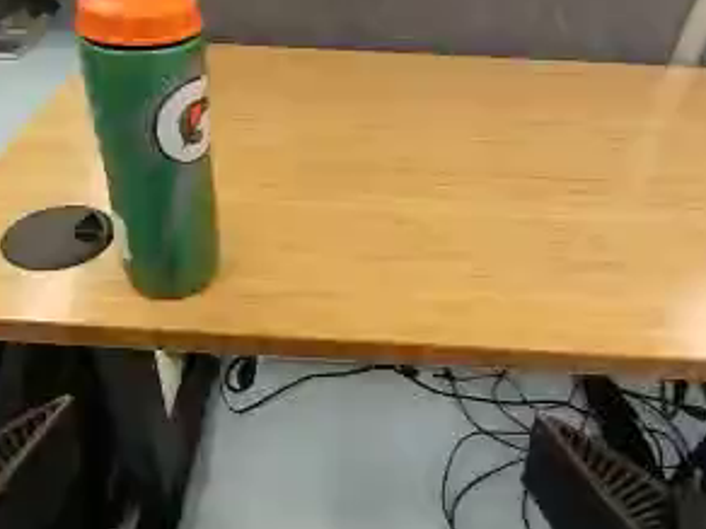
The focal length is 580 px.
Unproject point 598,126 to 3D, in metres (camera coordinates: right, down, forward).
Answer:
(0.270, -0.151, 0.675)

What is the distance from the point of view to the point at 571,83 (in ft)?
2.540

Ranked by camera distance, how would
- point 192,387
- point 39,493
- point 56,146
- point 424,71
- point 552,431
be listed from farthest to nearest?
point 192,387
point 424,71
point 56,146
point 552,431
point 39,493

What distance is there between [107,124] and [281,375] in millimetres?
897

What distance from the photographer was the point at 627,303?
43.9 cm

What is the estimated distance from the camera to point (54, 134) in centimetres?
58.1

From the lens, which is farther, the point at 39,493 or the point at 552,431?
the point at 552,431

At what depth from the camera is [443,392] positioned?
114.6 cm

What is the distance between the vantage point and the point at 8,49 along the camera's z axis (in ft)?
8.792

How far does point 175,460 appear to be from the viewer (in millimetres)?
960

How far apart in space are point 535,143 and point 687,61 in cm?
42.5

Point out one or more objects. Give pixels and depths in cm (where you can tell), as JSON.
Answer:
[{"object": "round black cable cover", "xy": [56, 240]}, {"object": "bottle", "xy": [151, 134], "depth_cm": 32.3}]

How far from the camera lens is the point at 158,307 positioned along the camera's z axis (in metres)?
0.393

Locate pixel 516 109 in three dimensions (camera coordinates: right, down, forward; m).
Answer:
(0.187, -0.177, 0.699)

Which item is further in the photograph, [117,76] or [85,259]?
[85,259]

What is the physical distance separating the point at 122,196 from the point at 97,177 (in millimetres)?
200

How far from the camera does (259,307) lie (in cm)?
40.3

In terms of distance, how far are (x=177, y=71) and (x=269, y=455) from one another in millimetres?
839
